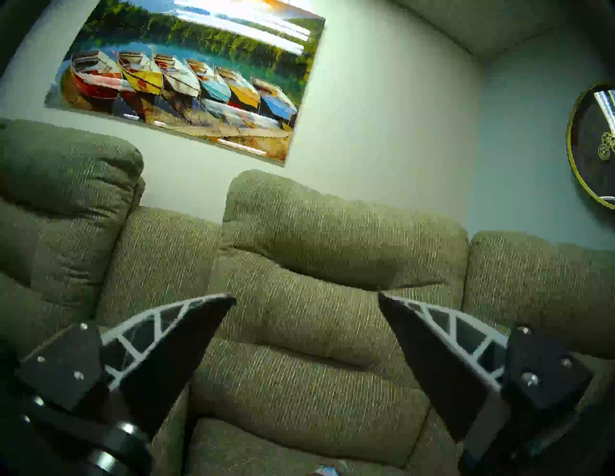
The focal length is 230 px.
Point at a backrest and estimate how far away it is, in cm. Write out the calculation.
Position in the image: (304, 367)
Endpoints: (294, 447), (356, 201)
Apparent span = sqrt((356 - 294)^2 + (447 - 201)^2) = 254 px
Physical span ≈ 63.3 cm
Distance = focal length * physical span / apparent span = 230 * 63.3 / 254 = 57.3 cm
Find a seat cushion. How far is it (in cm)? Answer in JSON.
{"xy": [223, 448], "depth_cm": 41.1}
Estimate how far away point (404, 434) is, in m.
0.456
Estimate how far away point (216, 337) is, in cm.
55.5
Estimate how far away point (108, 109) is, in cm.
82.0
